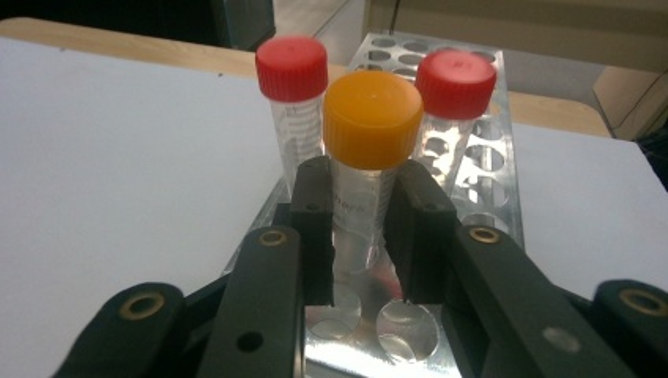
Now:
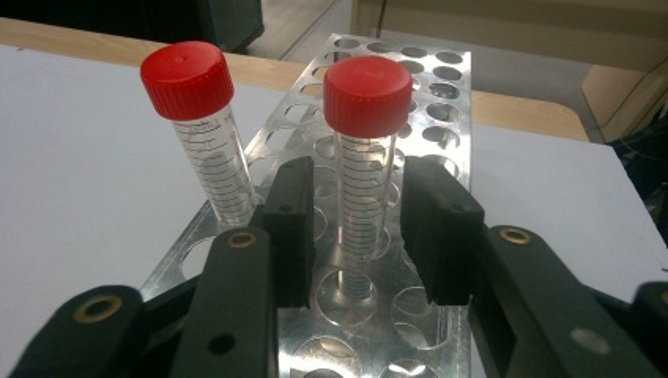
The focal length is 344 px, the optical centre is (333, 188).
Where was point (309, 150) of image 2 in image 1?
hidden
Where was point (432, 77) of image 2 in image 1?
hidden
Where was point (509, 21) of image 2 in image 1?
[522, 22]
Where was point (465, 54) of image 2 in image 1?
[497, 53]
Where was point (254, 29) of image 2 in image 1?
[266, 30]
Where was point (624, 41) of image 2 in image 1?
[639, 42]
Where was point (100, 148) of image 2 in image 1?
[145, 142]
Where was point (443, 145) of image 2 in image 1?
[486, 136]
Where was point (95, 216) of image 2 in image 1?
[148, 204]
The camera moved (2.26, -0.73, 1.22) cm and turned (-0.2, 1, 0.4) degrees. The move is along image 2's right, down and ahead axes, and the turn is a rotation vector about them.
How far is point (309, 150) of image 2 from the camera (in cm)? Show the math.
Match in image 1: hidden, so can't triangulate
Depth by eye ≈ 15.8 cm
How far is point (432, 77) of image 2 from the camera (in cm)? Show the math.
Match in image 1: hidden, so can't triangulate
Depth by eye ≈ 21.1 cm
